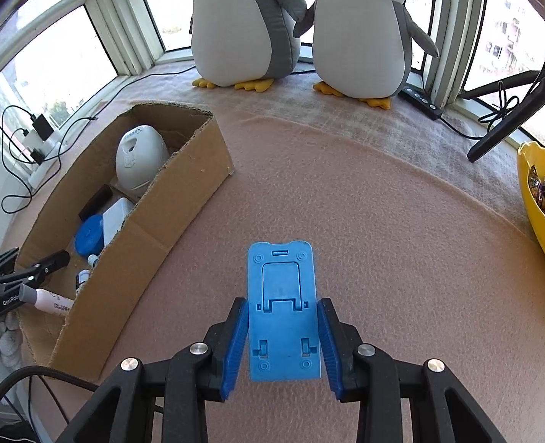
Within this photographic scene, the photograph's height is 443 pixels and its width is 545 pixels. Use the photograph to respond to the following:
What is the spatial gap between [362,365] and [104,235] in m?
0.222

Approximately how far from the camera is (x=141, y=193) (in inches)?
8.11

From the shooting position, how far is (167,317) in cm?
16.1

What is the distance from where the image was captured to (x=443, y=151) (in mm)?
208

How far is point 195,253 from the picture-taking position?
0.608ft

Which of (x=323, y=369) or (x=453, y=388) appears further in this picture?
(x=323, y=369)

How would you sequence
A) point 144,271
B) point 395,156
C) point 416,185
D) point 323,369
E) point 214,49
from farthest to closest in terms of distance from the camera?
point 214,49, point 395,156, point 416,185, point 144,271, point 323,369

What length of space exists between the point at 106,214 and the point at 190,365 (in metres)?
0.199

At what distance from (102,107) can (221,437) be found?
0.673 meters

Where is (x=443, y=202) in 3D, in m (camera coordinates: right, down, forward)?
(0.155, -0.021, 0.175)

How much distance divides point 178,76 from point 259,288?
1.631 feet

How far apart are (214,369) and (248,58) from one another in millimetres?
344

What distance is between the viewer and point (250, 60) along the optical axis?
0.273 meters

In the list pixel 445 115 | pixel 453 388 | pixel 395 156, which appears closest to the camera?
pixel 453 388

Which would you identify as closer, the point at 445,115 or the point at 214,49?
the point at 445,115

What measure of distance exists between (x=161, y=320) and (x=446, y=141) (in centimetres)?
35.1

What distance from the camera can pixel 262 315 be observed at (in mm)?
108

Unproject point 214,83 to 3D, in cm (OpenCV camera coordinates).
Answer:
(-9.2, -22.2, 32.2)

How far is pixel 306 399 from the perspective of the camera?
0.393 feet

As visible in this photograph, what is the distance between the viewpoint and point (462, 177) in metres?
0.189

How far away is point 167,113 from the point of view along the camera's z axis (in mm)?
212

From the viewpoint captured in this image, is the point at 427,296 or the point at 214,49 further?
the point at 214,49

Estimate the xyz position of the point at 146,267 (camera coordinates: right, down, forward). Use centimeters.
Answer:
(-10.0, 3.4, 16.5)
